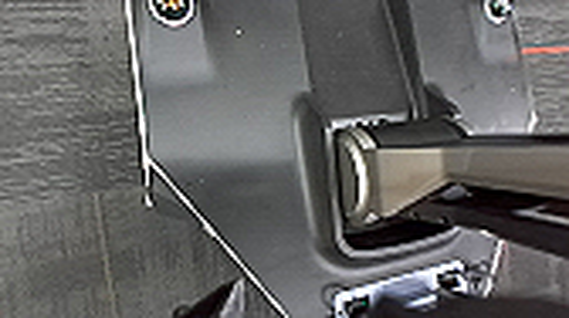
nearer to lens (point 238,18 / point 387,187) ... point 387,187
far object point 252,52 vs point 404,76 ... point 404,76
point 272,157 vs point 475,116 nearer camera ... point 272,157
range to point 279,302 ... 390 mm
